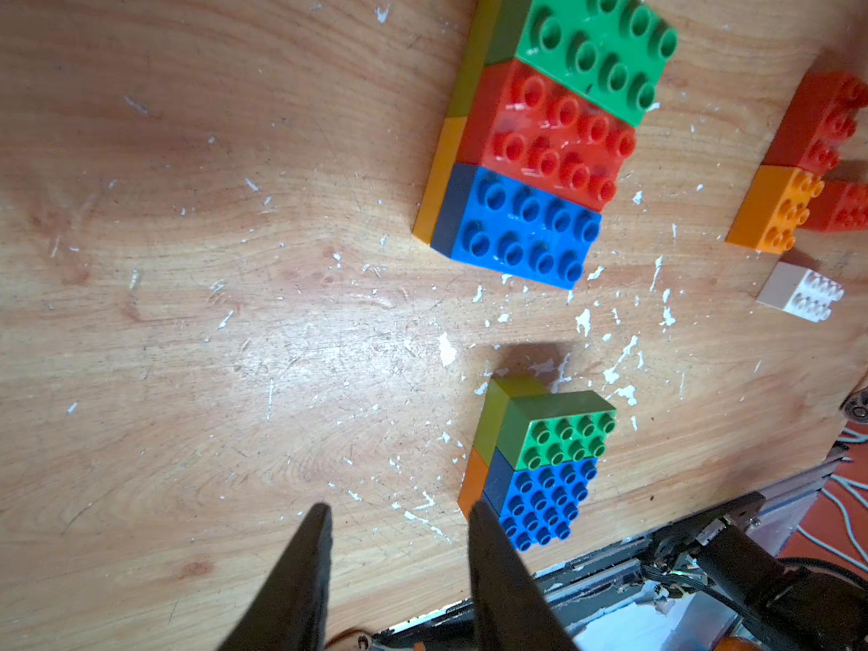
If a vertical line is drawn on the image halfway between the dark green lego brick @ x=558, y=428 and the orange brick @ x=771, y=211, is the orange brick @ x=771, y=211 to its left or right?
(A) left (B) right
B
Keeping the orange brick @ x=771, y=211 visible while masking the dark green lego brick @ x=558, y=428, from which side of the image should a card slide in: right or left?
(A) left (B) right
A
